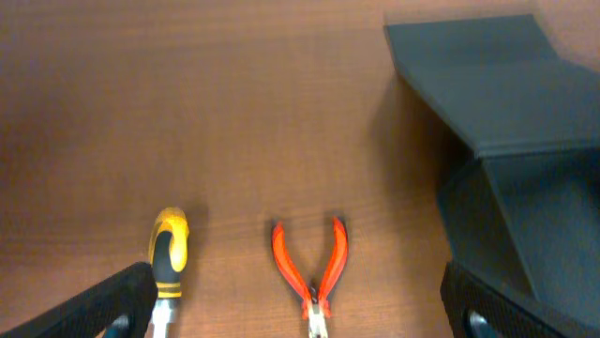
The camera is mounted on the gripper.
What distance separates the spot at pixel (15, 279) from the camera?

Approx. 27.1 cm.

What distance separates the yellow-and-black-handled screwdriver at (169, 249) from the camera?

Approx. 25.0 cm.

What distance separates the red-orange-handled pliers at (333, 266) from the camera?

Approx. 25.8 cm.

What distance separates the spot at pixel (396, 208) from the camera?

Approx. 29.4 cm.

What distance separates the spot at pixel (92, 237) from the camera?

Approx. 28.6 cm.

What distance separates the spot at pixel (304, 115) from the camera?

Approx. 34.5 cm.

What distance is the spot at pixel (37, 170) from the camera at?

Approx. 32.0 cm.

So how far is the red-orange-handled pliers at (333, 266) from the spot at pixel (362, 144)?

Approx. 13.4 cm.

